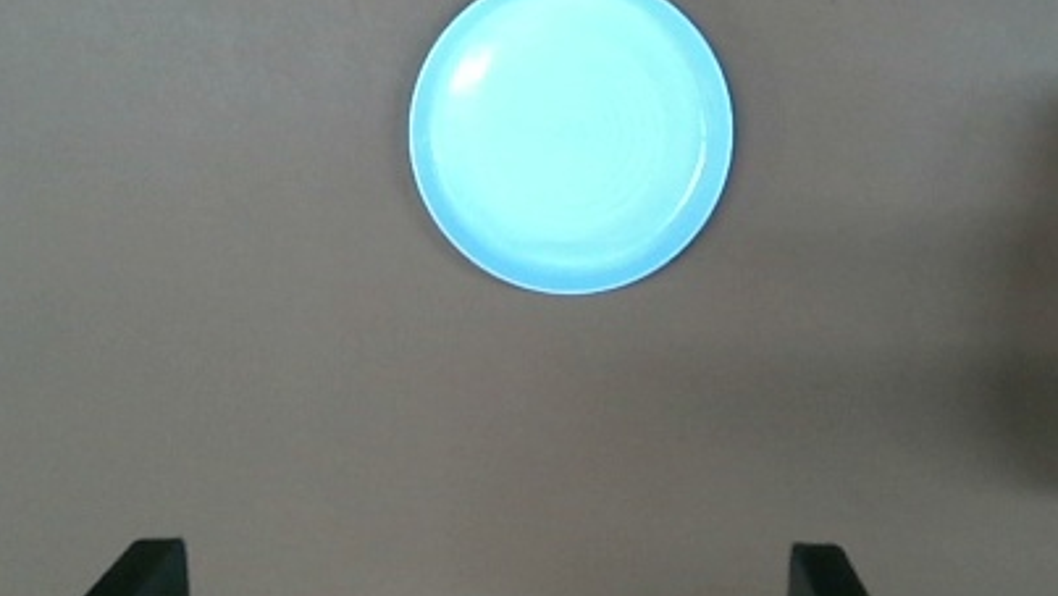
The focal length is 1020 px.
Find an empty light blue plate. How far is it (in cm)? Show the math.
Pixel: (573, 129)
Edges: (408, 132), (733, 132)
Size in pixels = 733 - 408 = 325 px
Real size ≈ 18.8 cm
Depth = focal length × real size / size in pixels = 1020 × 18.8 / 325 = 59.0 cm
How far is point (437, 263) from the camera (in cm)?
61.1
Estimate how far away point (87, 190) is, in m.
0.609
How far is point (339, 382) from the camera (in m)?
0.618
